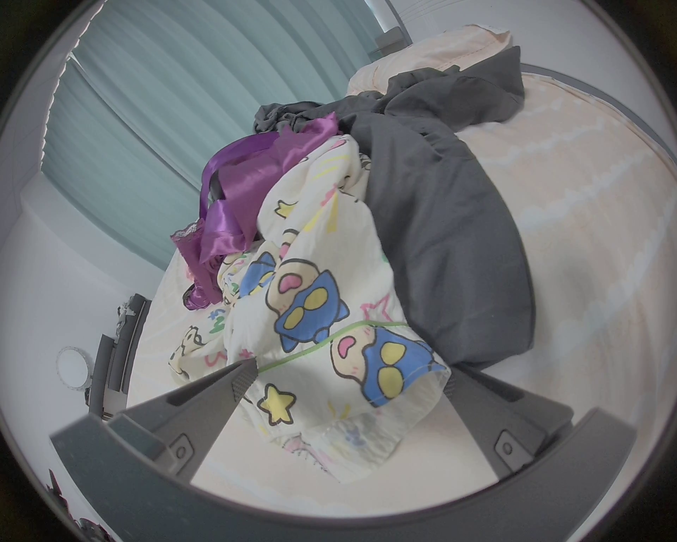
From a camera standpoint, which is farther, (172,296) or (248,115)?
(248,115)

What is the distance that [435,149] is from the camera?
123 mm

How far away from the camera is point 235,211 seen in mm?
117

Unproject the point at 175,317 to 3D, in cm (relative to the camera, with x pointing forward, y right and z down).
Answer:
(36.7, -42.2, 11.7)

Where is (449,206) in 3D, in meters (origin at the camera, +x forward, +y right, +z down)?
(0.105, 0.073, -0.043)

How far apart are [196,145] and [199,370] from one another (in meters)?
1.66

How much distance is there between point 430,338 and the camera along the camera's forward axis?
85 millimetres

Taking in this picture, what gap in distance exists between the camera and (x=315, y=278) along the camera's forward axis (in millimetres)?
83

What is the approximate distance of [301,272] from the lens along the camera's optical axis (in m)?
0.08

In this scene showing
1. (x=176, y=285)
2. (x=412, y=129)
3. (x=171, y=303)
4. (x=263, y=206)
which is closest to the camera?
(x=263, y=206)

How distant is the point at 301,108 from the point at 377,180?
0.26 meters

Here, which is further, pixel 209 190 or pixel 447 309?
pixel 209 190

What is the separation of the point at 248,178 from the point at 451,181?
14.9cm

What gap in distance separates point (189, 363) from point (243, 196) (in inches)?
4.67

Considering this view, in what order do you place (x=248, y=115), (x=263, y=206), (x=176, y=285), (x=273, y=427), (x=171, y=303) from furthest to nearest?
(x=248, y=115)
(x=176, y=285)
(x=171, y=303)
(x=263, y=206)
(x=273, y=427)

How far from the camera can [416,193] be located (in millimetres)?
115

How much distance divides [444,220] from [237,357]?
14.3 cm

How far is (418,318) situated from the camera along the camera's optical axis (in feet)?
0.29

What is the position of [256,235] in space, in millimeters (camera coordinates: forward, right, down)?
(136, -65, -29)

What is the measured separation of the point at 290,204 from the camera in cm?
11.2

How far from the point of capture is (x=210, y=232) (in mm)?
149

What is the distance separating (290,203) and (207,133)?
61.21 inches

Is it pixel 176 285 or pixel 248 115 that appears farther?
pixel 248 115
